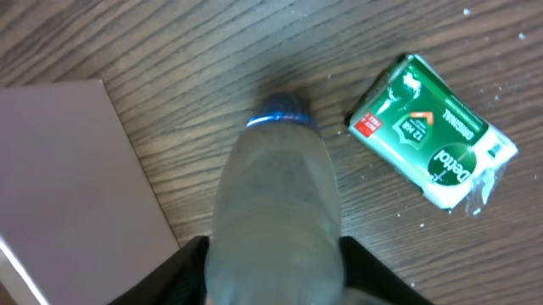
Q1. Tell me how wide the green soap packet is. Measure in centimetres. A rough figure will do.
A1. 5

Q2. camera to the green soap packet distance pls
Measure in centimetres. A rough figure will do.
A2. 16

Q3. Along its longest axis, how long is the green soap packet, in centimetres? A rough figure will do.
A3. 10

